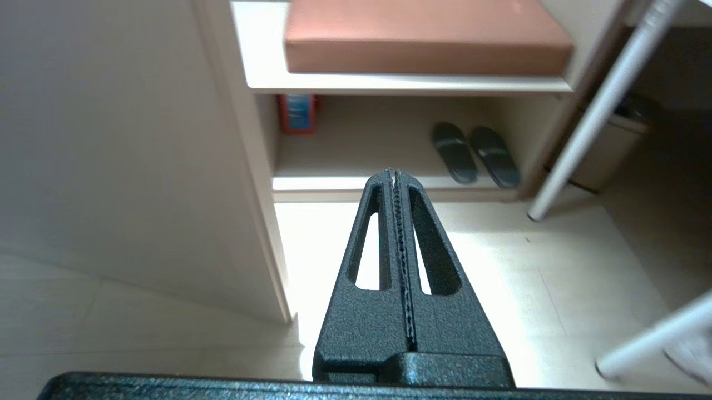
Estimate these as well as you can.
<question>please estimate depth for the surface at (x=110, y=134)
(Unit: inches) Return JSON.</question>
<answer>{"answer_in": 21.0}</answer>
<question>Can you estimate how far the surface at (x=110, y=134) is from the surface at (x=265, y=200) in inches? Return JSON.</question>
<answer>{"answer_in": 9.7}</answer>
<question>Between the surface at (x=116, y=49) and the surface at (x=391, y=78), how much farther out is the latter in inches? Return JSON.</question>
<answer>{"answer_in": 17.9}</answer>
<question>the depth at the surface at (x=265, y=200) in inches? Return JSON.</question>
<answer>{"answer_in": 23.3}</answer>
